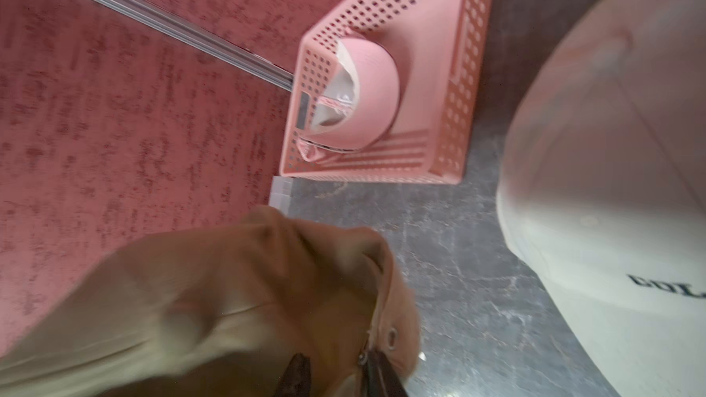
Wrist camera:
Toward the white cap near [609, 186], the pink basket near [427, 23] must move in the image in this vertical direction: down.
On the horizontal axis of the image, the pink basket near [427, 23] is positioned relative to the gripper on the right.
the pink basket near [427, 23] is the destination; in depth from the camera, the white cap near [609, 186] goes farther
